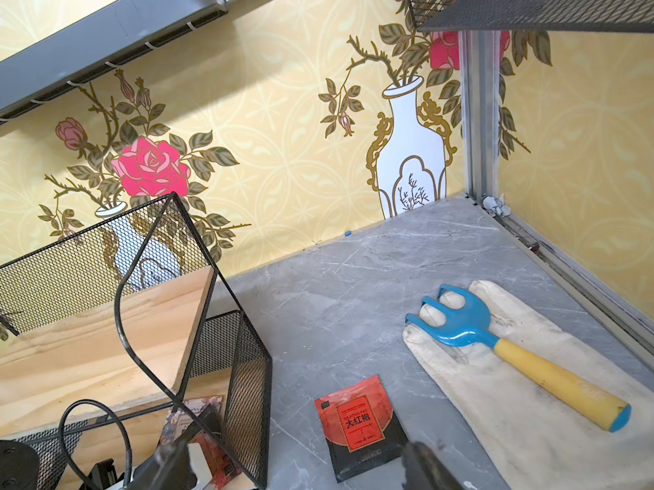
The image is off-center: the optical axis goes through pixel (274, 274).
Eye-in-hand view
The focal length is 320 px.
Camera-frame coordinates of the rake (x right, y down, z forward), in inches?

(9.3, 3.4, 11.3)

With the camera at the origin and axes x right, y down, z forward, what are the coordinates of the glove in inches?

(7.7, 5.6, 11.0)

